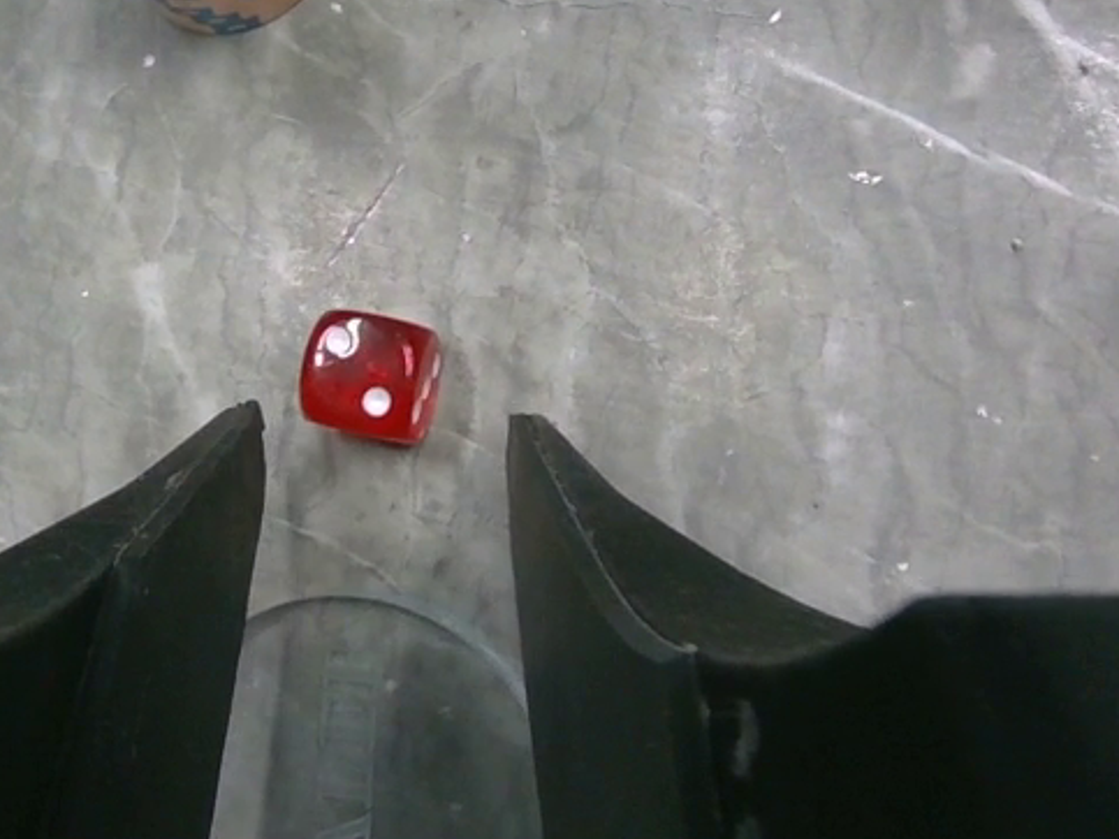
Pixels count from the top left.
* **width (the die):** 2.1 centimeters
